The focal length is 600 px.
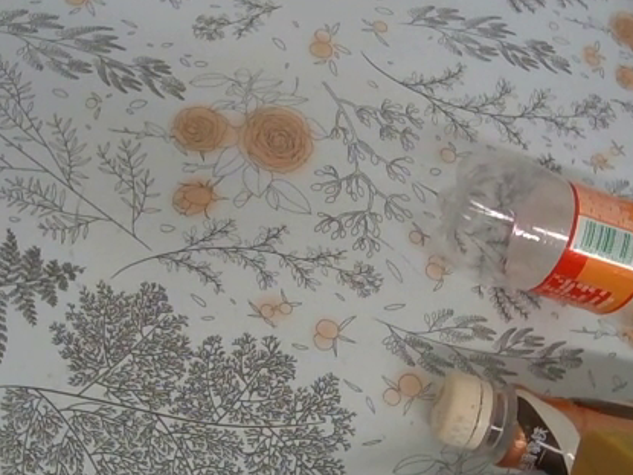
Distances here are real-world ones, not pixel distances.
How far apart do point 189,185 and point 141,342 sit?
0.08 metres

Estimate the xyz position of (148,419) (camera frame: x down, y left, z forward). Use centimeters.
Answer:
(8.1, 7.5, 26.1)

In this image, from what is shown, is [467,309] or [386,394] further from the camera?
[467,309]

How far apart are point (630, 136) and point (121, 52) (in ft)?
1.00

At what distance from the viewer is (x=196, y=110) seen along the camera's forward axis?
317mm

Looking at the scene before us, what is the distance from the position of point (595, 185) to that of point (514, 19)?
0.388 ft

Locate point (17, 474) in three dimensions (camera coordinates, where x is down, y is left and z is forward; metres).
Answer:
(0.099, 0.125, 0.241)

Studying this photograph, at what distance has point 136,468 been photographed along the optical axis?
0.25 metres

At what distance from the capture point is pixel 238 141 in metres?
0.32

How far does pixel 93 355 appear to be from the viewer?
264 mm

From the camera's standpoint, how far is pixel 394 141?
0.34 m

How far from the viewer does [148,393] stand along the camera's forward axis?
0.868ft

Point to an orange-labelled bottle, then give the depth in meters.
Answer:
(568, 248), 0.276 meters

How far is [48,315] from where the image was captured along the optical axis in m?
0.27

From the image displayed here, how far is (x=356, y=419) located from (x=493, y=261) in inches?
4.07

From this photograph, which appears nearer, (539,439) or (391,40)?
(539,439)

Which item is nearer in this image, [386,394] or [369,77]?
[386,394]

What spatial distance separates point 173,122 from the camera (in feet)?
1.02
